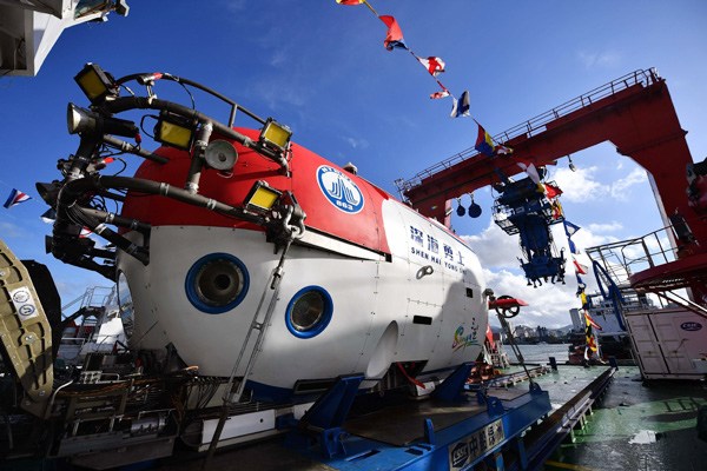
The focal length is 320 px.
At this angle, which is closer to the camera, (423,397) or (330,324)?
(330,324)

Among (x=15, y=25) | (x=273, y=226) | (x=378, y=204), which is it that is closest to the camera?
(x=273, y=226)

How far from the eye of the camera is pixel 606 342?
2275 centimetres

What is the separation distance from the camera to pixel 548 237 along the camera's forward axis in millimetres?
13977

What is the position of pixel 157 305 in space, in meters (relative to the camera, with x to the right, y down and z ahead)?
(-2.01, 0.72, 3.22)

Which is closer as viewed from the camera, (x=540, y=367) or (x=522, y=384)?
(x=522, y=384)

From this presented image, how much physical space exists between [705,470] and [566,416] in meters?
2.08

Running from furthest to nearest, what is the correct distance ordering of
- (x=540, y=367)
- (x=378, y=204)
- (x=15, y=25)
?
(x=540, y=367)
(x=15, y=25)
(x=378, y=204)

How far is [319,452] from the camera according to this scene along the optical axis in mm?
3162

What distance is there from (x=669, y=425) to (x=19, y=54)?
578 inches

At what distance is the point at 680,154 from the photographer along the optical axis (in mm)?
8773

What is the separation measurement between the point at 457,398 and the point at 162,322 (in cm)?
513

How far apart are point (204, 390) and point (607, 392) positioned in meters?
12.4

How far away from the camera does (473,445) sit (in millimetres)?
3713

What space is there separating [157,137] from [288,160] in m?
1.28

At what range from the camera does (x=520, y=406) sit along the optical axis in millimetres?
4828

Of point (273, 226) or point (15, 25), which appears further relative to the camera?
point (15, 25)

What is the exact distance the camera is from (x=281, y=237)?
3.05 m

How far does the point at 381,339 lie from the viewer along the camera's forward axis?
422 cm

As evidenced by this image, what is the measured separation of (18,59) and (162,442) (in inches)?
304

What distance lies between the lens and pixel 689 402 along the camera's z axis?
8031 mm

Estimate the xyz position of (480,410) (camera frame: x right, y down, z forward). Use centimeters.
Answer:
(193, 267, 480)

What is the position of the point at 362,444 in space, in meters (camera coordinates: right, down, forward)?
(0.10, 2.27, 3.43)
